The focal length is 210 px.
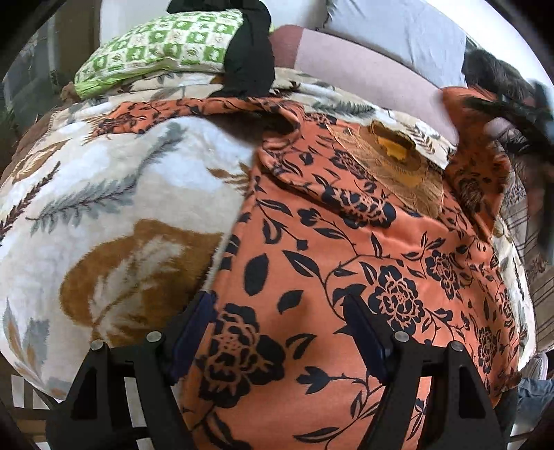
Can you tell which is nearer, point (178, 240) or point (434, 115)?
point (178, 240)

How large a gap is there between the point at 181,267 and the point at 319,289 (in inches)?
4.21

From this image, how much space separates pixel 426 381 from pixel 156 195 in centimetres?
29.7

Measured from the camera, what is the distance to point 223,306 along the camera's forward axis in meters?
0.138

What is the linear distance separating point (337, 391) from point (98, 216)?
0.257 metres

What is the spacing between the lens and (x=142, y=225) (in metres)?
0.144

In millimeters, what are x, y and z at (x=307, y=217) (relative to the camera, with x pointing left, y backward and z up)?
(-30, -201, 20)

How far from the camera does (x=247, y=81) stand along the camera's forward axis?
347 mm

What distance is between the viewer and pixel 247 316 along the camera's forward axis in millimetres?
138

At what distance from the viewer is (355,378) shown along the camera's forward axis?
122mm

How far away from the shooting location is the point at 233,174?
225mm

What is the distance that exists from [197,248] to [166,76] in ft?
1.518

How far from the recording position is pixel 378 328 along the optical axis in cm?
7.9

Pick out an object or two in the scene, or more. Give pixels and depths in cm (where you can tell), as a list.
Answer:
- grey cushion (398, 31)
- mauve bolster (364, 65): 42.6 cm
- green-and-white checked pillow (162, 45)
- fluffy leaf-patterned blanket (121, 180): 18.7 cm
- black cloth (249, 52)

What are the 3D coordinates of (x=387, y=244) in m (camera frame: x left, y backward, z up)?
(-0.120, -0.208, -0.007)

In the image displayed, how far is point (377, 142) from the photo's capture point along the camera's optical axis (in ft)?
1.133

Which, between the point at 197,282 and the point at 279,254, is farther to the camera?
the point at 279,254

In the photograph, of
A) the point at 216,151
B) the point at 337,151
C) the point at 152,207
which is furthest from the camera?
the point at 337,151
